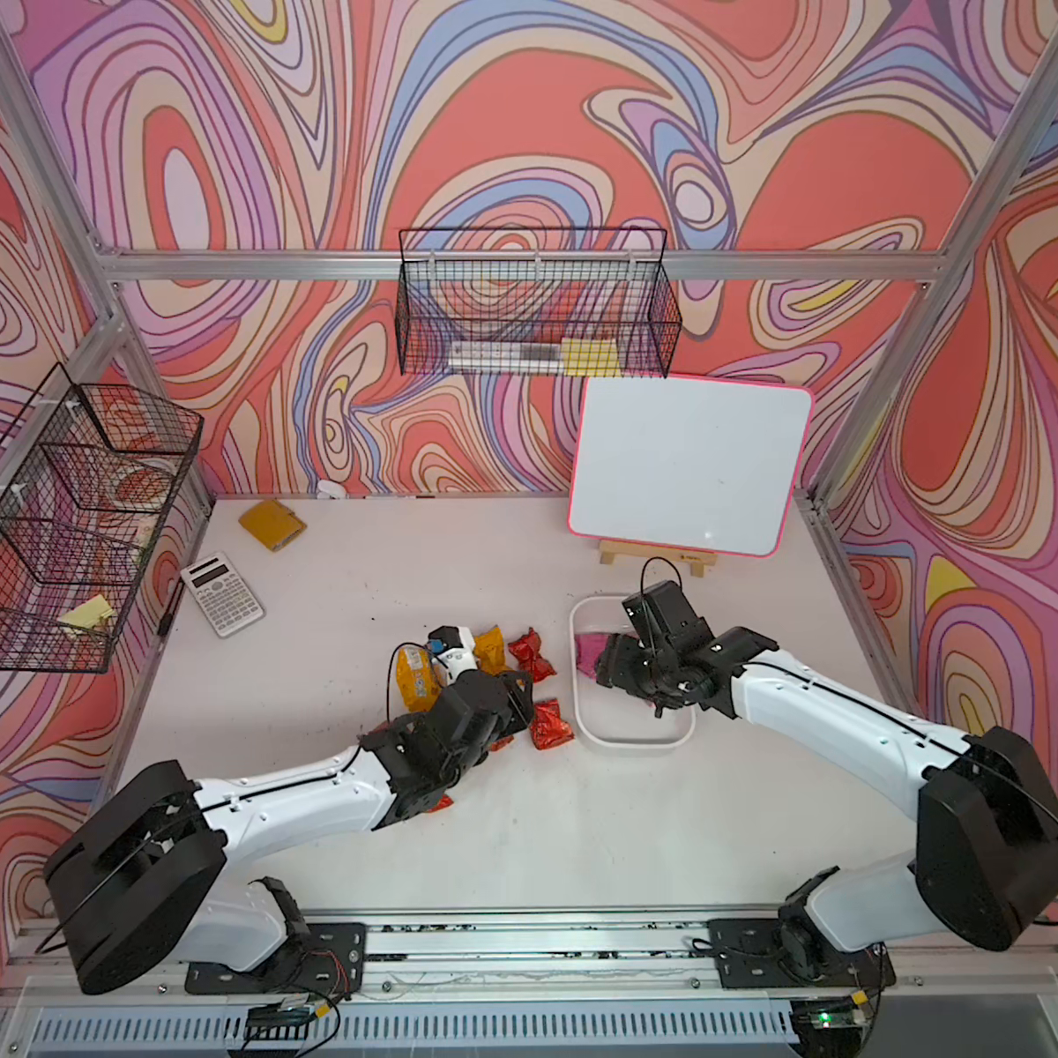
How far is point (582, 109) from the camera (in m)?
0.799
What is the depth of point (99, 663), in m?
0.692
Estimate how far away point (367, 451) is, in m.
1.188
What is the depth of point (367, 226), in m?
0.894
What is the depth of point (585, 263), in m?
0.892
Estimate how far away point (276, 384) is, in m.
1.082
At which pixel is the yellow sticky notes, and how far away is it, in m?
(584, 356), 0.836 m
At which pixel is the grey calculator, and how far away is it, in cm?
(219, 592), 106.8 cm
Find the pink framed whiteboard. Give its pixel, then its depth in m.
(689, 465), 1.027 m
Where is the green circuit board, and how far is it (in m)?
(286, 1019), 0.711 m
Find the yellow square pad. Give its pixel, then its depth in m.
(275, 525), 1.180 m
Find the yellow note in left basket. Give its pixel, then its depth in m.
(93, 613), 0.725 m
